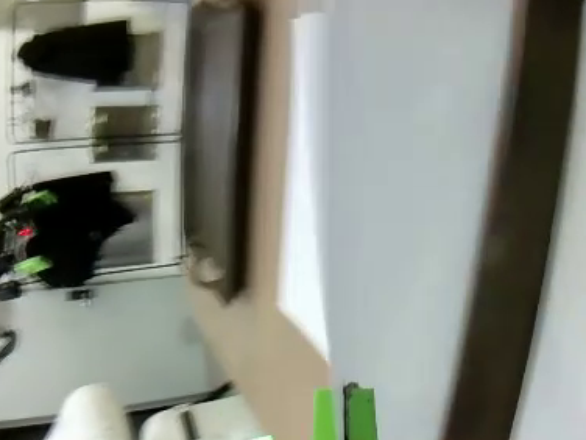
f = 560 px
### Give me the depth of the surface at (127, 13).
about 4.02 metres

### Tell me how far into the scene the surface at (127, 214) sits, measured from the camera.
about 4.48 metres

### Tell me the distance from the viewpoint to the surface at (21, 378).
about 4.53 metres

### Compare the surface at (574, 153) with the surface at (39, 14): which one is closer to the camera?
the surface at (574, 153)

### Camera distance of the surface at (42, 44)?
about 3.65 metres

